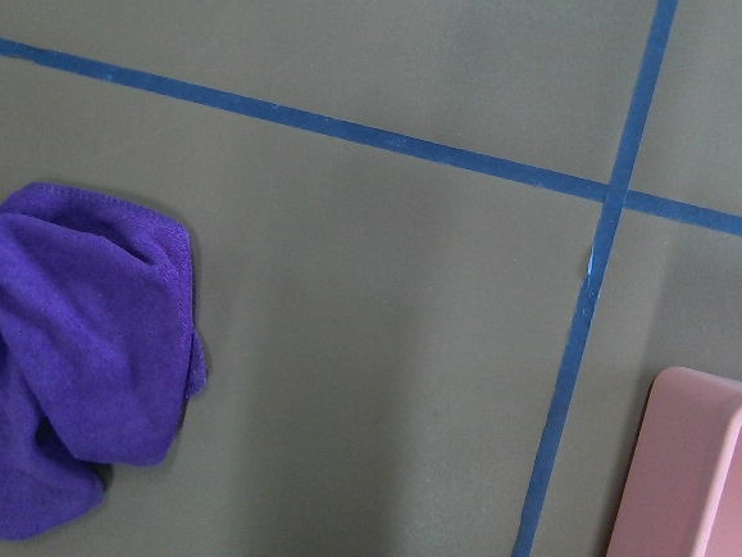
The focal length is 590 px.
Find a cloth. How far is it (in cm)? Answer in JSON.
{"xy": [98, 361], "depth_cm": 31.7}
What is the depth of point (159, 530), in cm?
33.8
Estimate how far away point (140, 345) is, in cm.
32.4
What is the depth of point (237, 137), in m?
0.330
